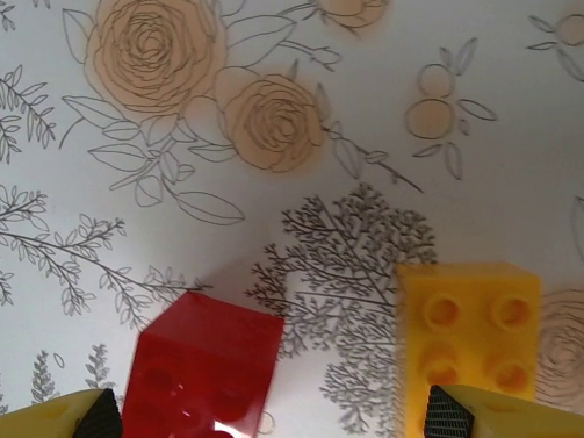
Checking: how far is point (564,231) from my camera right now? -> about 12.8 cm
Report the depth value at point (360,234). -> about 13.1 cm
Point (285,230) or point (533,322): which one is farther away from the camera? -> point (285,230)
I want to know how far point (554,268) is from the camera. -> about 12.9 cm
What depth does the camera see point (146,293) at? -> about 13.6 cm
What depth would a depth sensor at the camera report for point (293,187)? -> about 13.1 cm
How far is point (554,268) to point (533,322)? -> about 2.5 cm
